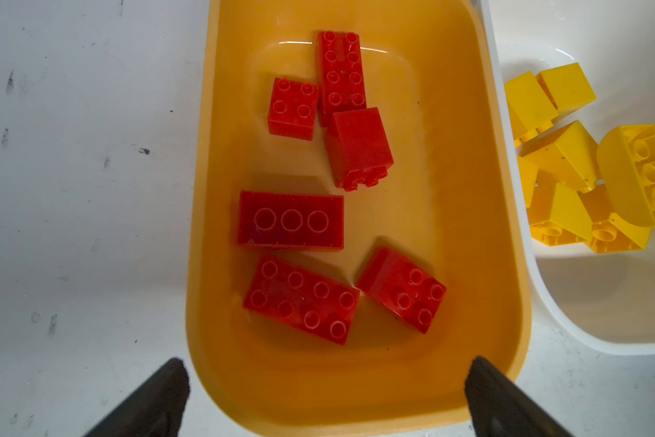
Please say if the white tray located at x=630, y=310 is on the left or right of the tool. Answer in a sentence.
Answer: In this image, the white tray located at x=630, y=310 sits on the gripper's right.
distance gripper fingertips→the yellow-orange tray located at x=442, y=17? Roughly is fine. Reply in plain English.
Answer: Straight-line range from the fingertips to the yellow-orange tray located at x=442, y=17: 21 cm.
Along the line the hand is pointing, how far ahead of the fingertips does the white tray located at x=630, y=310 lie? Roughly is fine. Answer in a sentence.
Answer: Depth-wise, along the approach, the white tray located at x=630, y=310 lies in front of the fingers by 9 cm.
